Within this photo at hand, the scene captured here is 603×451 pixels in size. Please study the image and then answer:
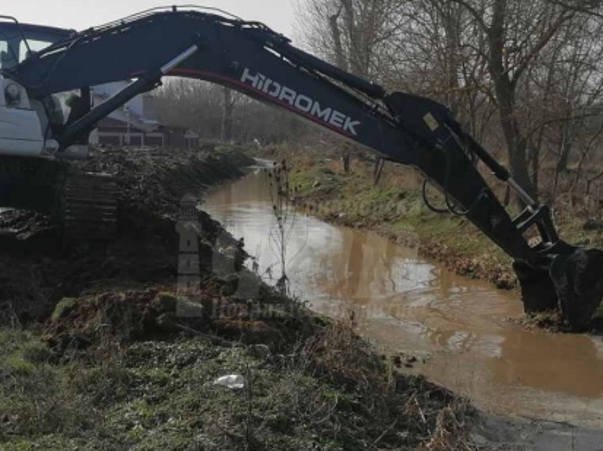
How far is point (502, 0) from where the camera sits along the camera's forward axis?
54.1ft

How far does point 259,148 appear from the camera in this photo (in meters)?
67.3

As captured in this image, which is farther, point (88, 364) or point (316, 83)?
point (316, 83)

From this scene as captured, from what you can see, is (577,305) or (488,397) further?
(577,305)

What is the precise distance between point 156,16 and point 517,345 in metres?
5.76

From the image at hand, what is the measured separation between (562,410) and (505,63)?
9.72 metres

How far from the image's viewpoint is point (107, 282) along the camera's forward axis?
33.1 feet

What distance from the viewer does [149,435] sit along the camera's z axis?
5.72 metres

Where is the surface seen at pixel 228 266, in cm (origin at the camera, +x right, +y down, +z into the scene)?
(-92, 52, 1187)

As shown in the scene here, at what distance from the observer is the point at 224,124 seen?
68.1 metres

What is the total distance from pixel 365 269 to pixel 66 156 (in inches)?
307

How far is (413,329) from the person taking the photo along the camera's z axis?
41.5ft

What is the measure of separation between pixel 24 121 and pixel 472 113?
426 inches

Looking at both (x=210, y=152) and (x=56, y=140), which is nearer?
(x=56, y=140)

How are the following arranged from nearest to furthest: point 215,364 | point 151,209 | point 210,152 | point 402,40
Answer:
point 215,364 → point 151,209 → point 402,40 → point 210,152

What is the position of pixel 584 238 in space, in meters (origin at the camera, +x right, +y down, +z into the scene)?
(4.97, 0.23, 16.65)

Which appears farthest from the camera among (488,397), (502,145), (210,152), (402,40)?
(210,152)

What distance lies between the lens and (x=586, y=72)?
20.4 m

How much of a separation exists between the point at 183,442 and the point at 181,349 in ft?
6.78

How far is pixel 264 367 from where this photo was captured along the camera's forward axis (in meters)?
7.17

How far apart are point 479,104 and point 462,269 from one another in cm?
512

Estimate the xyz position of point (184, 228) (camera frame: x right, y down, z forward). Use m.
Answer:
(-1.57, 0.04, 12.71)

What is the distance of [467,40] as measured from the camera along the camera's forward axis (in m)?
19.0
